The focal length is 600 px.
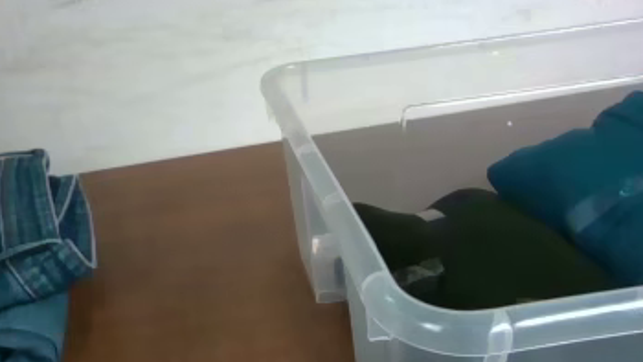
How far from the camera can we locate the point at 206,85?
593 mm

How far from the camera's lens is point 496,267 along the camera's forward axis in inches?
12.61

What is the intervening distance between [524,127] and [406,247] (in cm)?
16.8

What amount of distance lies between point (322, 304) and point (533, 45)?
0.728 ft

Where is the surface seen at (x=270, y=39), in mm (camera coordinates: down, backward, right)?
(-138, -594, -51)

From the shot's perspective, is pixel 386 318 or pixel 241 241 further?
pixel 241 241

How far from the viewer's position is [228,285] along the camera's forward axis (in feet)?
1.353

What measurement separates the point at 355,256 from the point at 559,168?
0.223 m

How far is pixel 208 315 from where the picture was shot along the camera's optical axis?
385 millimetres

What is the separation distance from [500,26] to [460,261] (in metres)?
0.411

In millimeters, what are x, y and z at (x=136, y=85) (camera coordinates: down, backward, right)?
(-94, -571, -181)

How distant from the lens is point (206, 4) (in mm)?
561

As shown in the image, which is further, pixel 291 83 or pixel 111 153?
pixel 111 153

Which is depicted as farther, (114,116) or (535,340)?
(114,116)

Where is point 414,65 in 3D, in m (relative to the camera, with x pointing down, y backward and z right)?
(-0.075, -0.414, 0.059)

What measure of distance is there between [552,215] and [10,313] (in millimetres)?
321

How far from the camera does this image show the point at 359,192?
44.7 cm

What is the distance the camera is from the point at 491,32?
665 mm

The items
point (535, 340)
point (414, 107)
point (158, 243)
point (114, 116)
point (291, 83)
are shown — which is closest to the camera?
point (535, 340)

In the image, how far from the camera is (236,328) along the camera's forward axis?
37.3cm

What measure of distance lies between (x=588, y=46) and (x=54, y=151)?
46.8cm

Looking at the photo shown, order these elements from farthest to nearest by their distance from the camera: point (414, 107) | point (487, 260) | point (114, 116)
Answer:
1. point (114, 116)
2. point (414, 107)
3. point (487, 260)

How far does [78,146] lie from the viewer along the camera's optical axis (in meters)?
0.577
